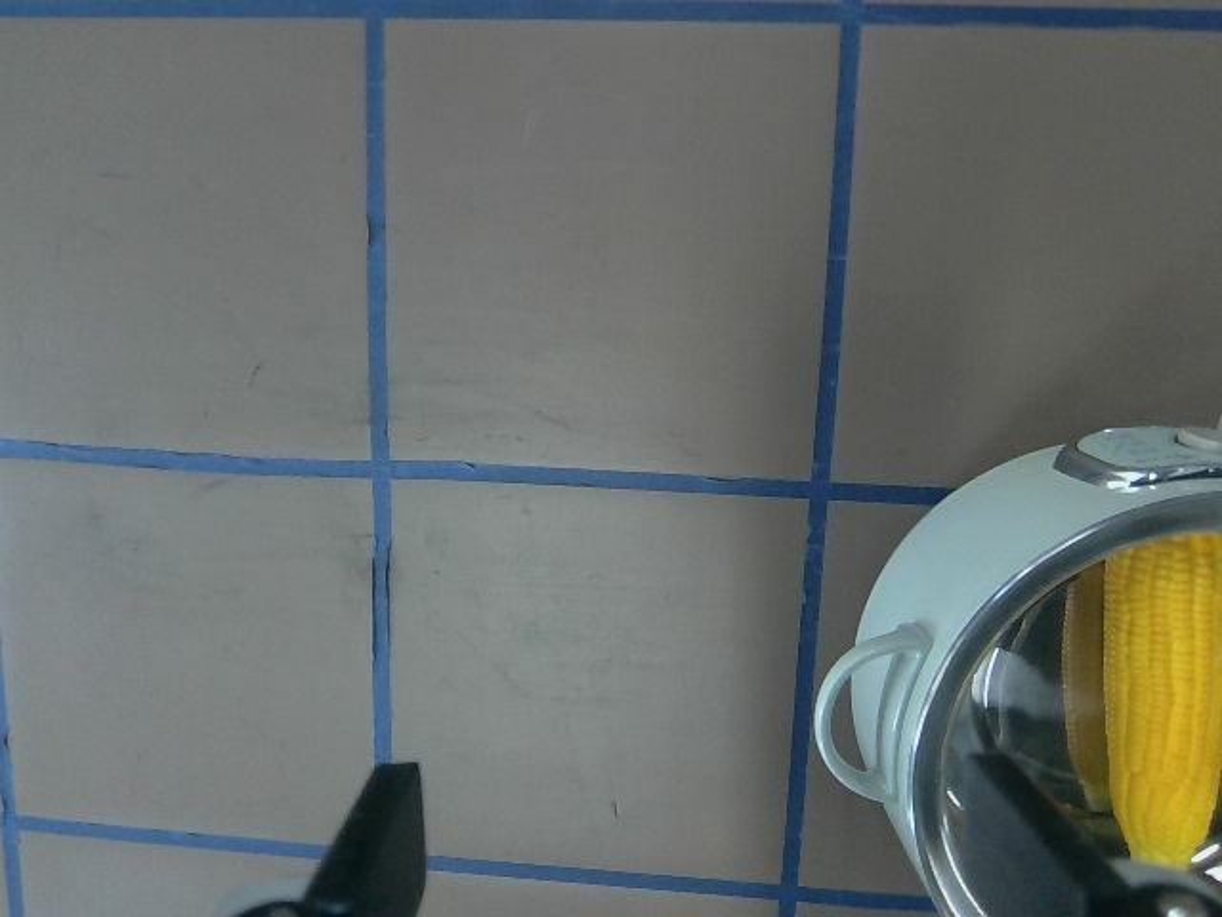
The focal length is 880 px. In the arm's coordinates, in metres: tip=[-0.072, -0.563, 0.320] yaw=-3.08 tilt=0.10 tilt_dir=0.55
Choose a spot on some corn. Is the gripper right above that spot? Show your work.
Corn: at (1159, 583)
Going straight down, the gripper lands at: (689, 478)
Error right in the image ≈ 0.201 m
Error up in the image ≈ -0.030 m
Image right, in the arm's axes = (cos(yaw), sin(yaw)) = (cos(-3.08), sin(-3.08)) = (-0.998, -0.062)
Image up, in the arm's axes = (-sin(yaw), cos(yaw)) = (0.062, -0.998)
Move = error right × image right + error up × image up = 0.201 × (-0.998, -0.062) + (-0.030) × (0.062, -0.998) = (-0.202, 0.017) m
New position = tip + move = (-0.072, -0.563) + (-0.202, 0.017) = (-0.274, -0.546) m
Distance to move = √((-0.202)² + 0.017²) = 0.203 m
Lined up (within 0.02 m)? 0.203 ≥ 0.02, so no
